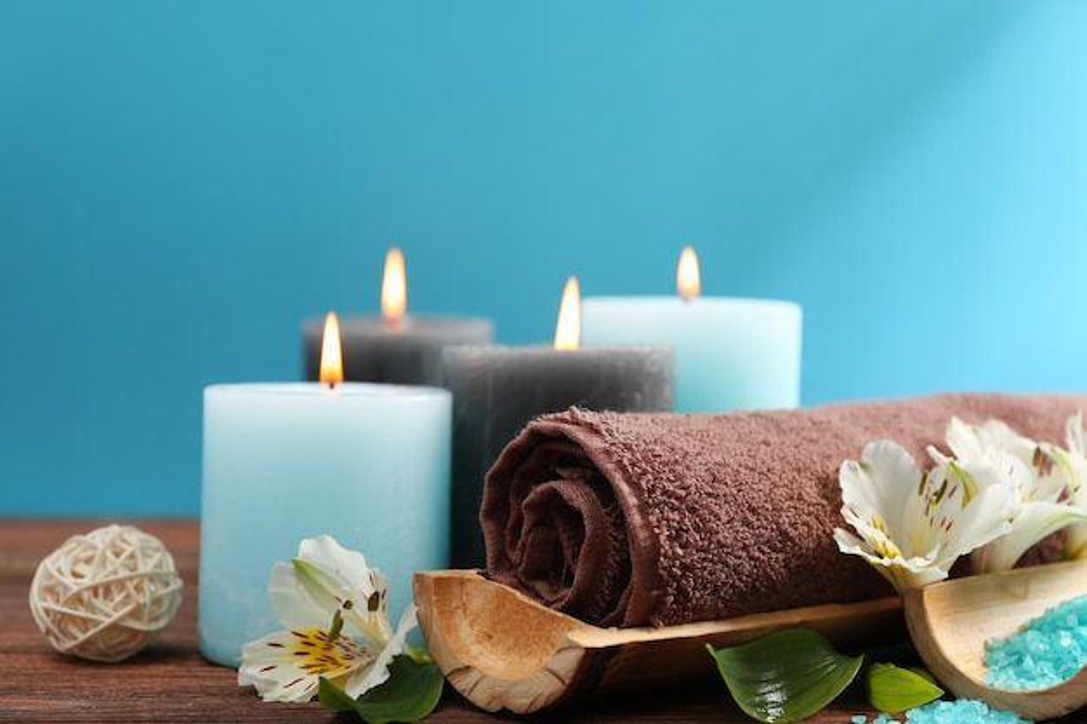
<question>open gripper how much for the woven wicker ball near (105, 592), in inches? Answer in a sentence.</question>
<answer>In reality, the woven wicker ball near (105, 592) is 1.8 inches wide.</answer>
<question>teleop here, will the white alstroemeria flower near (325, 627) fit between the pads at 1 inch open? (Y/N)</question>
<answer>N</answer>
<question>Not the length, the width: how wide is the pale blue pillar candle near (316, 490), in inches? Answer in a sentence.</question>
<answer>The true width of the pale blue pillar candle near (316, 490) is 3.3 inches.</answer>
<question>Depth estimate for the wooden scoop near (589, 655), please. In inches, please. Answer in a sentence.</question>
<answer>The wooden scoop near (589, 655) has a depth from the camera of 22.3 inches.</answer>
